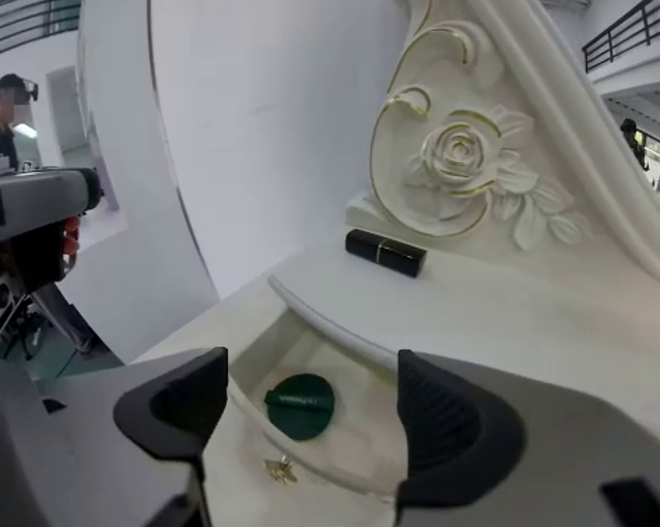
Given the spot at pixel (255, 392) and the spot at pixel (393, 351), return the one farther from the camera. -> The spot at pixel (255, 392) is the more distant one.
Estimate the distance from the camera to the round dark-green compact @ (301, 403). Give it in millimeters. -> 158 mm, roughly.
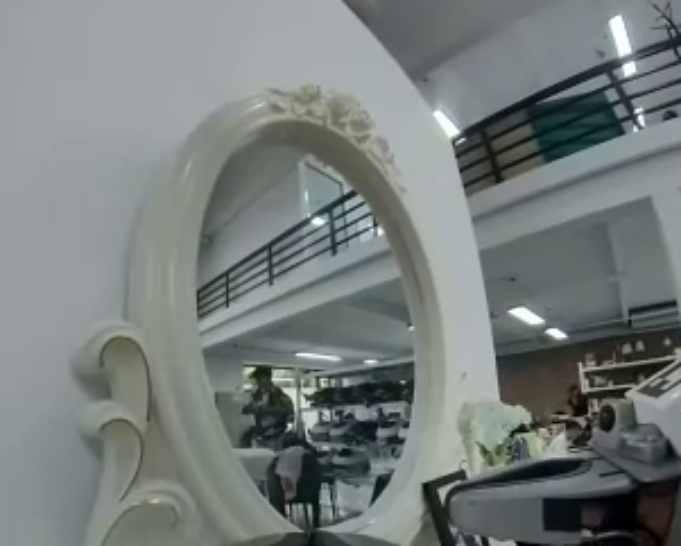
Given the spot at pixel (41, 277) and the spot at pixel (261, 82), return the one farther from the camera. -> The spot at pixel (261, 82) is the more distant one.
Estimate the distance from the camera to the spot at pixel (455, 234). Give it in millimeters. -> 929 mm, roughly.
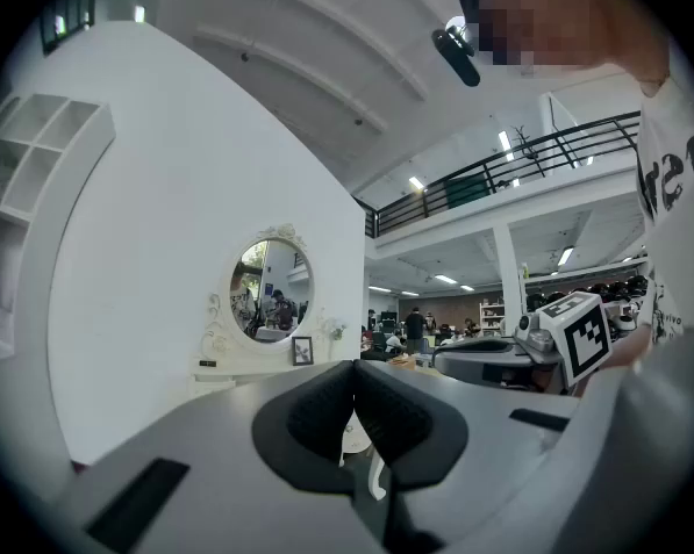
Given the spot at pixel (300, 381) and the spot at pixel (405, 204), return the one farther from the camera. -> The spot at pixel (405, 204) is the more distant one.
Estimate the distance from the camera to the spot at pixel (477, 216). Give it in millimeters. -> 2279 mm, roughly.
